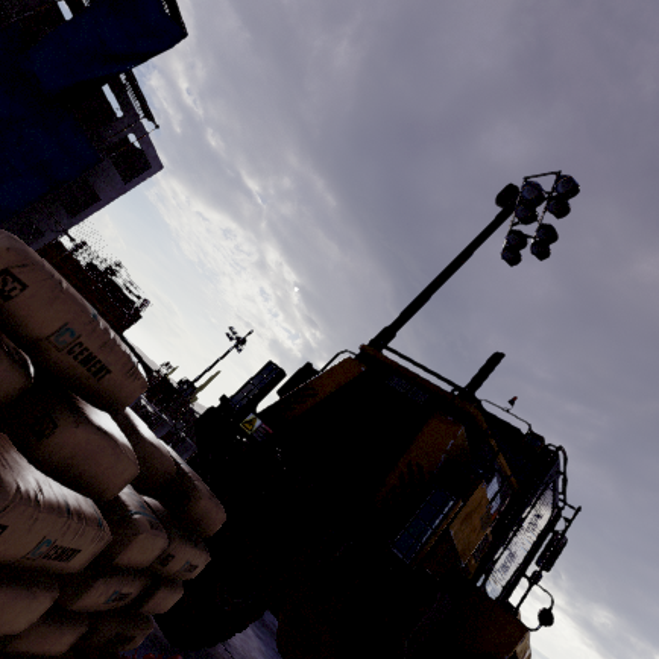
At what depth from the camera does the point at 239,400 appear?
420 cm

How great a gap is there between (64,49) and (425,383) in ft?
92.9

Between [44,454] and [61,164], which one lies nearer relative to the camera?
[44,454]

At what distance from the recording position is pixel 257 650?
745 cm

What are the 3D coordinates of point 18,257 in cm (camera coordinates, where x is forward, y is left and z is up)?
(135, 81, 20)

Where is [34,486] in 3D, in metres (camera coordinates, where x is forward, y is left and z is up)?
(1.39, 0.78, -0.42)

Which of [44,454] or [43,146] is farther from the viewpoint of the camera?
[43,146]

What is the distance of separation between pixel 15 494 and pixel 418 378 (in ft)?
10.1

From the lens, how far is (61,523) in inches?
56.9

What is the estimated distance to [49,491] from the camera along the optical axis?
145 cm

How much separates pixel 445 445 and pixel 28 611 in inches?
104

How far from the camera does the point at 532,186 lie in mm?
10668

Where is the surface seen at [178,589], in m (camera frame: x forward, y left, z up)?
(2.70, 0.77, -1.37)

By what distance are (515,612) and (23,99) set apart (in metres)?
29.5

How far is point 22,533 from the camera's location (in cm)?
133

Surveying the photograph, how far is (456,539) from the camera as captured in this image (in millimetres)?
3425

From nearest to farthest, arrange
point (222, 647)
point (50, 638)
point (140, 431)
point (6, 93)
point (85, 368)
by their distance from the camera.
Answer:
point (85, 368) < point (50, 638) < point (140, 431) < point (222, 647) < point (6, 93)

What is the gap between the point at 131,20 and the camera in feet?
84.1

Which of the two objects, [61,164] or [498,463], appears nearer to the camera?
[498,463]

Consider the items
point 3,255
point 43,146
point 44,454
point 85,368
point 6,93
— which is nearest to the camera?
point 3,255

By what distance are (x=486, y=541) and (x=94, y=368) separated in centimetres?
460

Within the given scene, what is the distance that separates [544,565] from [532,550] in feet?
0.80

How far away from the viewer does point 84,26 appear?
2440cm
